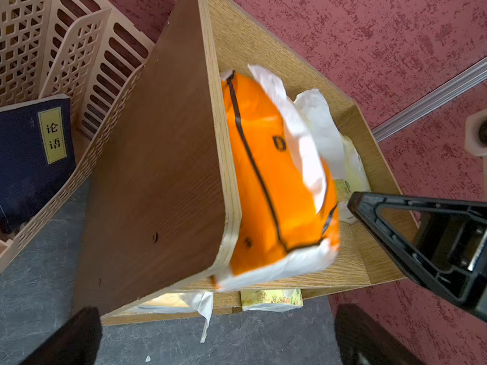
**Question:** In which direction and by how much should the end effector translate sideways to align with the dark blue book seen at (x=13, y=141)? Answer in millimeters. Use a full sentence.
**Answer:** Measured sideways from the fingers, the position of the dark blue book is 270 mm to the left.

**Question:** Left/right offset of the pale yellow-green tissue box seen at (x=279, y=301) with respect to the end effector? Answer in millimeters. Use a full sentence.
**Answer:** The arm's lateral step to align the jaws with the pale yellow-green tissue box is 86 mm to the right.

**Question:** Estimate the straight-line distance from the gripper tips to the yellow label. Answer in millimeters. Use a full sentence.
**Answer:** The distance from the fingertips to the yellow label is 372 mm.

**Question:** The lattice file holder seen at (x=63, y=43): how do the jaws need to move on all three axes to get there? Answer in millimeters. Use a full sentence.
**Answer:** My fingers reach the lattice file holder once I move 188 mm to the left, 88 mm up and 274 mm forward.

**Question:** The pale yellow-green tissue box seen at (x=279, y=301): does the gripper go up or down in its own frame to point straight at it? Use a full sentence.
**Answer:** In the end effector's frame, pointing straight at the pale yellow-green tissue box seen at (x=279, y=301) requires the gripper to move down.

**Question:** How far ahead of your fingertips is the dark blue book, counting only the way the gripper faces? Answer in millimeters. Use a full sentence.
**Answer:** Measured along the approach axis, the fingertips are short of the dark blue book by 250 mm.

